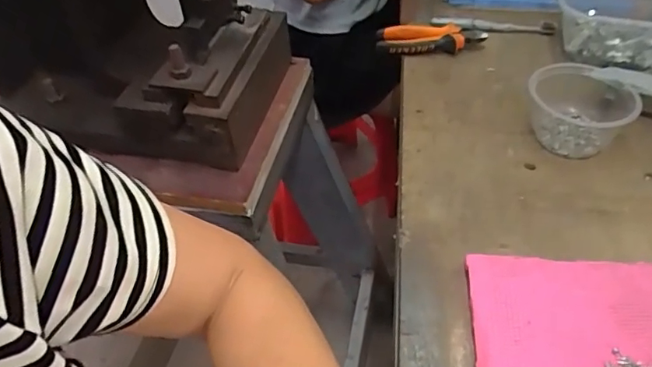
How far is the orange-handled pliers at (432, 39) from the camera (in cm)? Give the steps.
Edges: (378, 38), (487, 38)
Physical size across the line of sight ≈ 15.2 cm
Size in pixels = 487 - 378 = 109 px
Focal length ≈ 520 px
Distance = focal length · physical size / size in pixels = 520 · 15.2 / 109 = 72.5 cm
